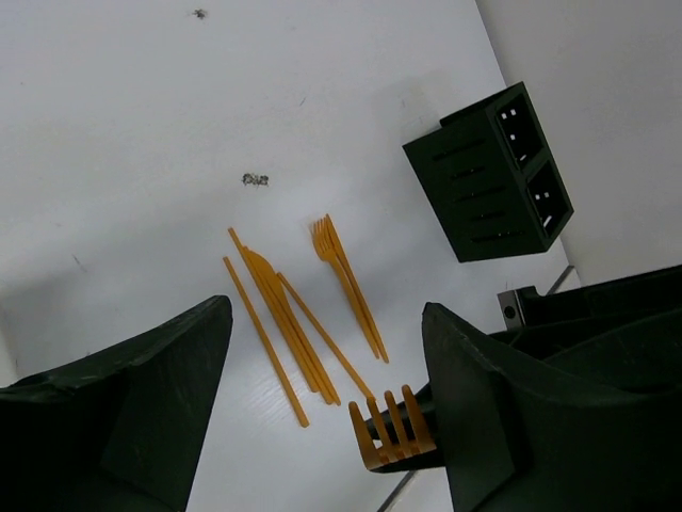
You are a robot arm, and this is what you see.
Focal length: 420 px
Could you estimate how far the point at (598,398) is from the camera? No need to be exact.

6 centimeters.

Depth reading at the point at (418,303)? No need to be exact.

54 centimeters.

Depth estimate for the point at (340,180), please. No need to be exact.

49 centimeters.

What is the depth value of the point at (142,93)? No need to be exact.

36 centimeters.

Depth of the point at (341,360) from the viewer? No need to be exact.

46 centimeters.

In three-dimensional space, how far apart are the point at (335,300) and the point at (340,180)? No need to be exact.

14 centimeters.

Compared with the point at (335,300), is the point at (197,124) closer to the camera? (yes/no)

Yes.

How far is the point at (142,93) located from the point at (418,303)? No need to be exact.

39 centimeters.

